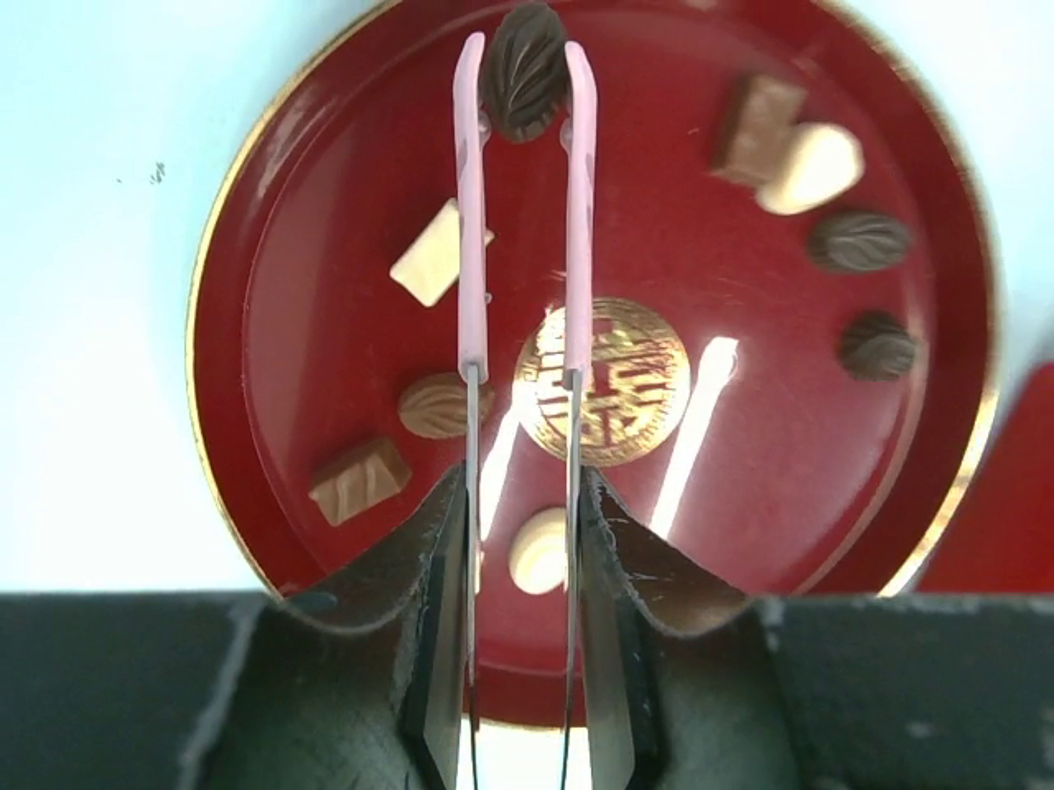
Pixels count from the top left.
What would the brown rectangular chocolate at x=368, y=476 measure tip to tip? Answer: 1.4 inches
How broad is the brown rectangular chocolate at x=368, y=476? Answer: 0.9 inches
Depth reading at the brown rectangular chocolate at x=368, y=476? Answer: 9.8 inches
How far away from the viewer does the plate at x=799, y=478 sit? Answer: 11.0 inches
